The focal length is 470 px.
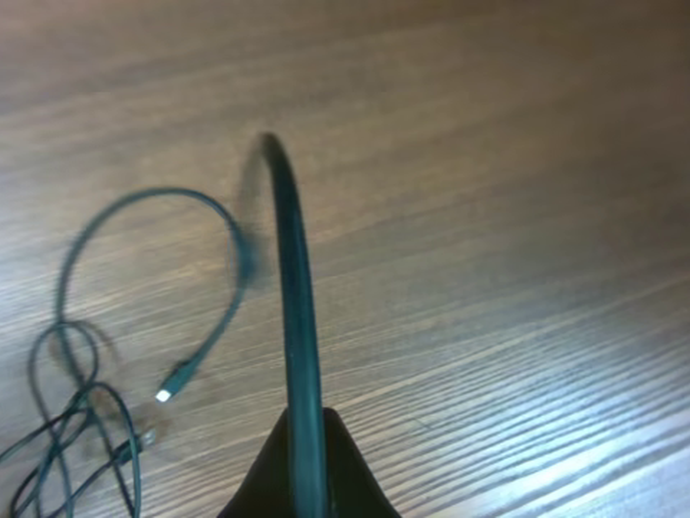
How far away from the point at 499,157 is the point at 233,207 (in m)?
0.212

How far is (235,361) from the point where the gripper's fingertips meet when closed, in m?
0.252

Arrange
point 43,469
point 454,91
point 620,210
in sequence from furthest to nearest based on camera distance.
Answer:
1. point 620,210
2. point 454,91
3. point 43,469

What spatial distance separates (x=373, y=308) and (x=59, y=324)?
223 millimetres

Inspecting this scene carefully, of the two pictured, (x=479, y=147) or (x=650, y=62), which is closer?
(x=479, y=147)

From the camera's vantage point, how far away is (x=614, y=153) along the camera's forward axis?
39.9 cm

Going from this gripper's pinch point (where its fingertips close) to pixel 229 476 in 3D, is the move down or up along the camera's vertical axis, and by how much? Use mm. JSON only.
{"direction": "down", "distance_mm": 122}

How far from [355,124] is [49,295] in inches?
9.92

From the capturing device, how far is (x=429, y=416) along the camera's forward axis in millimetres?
361

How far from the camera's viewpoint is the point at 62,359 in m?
0.308

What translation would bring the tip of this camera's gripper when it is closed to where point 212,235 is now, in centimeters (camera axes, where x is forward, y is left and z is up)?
(23.6, 8.9, 5.2)

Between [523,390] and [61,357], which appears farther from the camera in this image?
[523,390]

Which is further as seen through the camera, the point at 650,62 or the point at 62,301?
the point at 650,62

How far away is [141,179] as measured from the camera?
0.322 metres

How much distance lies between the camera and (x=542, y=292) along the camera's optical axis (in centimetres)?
38.3

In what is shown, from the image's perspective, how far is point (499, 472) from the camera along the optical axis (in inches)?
14.65

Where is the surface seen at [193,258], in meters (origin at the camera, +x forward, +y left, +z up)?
(0.328, 0.109, 0.001)

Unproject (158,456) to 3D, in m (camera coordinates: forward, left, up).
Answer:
(0.320, 0.132, -0.140)

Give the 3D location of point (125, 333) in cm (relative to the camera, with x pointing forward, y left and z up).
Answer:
(31.7, 15.4, -5.2)

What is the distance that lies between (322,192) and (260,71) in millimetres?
100

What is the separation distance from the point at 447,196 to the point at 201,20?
22.6cm

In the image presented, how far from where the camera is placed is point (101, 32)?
318mm

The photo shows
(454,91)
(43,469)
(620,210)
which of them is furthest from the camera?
(620,210)

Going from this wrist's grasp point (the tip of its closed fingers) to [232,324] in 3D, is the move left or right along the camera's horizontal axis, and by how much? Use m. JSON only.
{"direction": "left", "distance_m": 0.075}

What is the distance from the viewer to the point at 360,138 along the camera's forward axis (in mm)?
355

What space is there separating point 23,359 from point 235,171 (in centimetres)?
19.5

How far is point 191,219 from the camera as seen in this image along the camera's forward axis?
0.328m
